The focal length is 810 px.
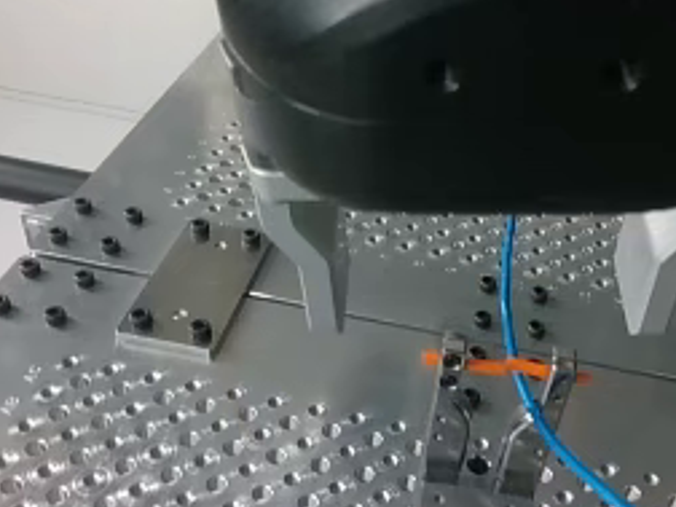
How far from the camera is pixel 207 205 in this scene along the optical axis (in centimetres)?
51.4

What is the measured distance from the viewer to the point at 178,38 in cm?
173.5

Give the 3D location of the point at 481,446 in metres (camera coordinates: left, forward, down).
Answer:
(-0.068, 0.380, 0.092)

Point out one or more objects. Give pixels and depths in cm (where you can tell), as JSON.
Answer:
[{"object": "bolted plate", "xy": [189, 299], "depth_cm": 43.9}, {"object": "cable", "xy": [508, 272]}, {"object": "orange-banded clip", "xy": [454, 403], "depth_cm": 20.0}]

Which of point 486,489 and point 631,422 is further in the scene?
point 631,422

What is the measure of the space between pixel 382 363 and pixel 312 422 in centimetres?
5.2

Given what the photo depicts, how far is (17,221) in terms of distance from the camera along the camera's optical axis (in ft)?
5.29

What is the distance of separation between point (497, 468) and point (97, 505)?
19.8 cm

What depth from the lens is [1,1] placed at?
178.2 centimetres

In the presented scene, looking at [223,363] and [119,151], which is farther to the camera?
[119,151]

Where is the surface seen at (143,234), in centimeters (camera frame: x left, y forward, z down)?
(11.1, 48.7, -1.1)

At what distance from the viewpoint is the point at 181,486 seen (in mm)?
354

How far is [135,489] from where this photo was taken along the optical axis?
1.161ft

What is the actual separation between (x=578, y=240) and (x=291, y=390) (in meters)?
0.22

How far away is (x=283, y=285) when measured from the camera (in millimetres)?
458

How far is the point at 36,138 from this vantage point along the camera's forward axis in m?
1.83

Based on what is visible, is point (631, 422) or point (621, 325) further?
point (621, 325)

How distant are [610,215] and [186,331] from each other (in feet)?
0.94
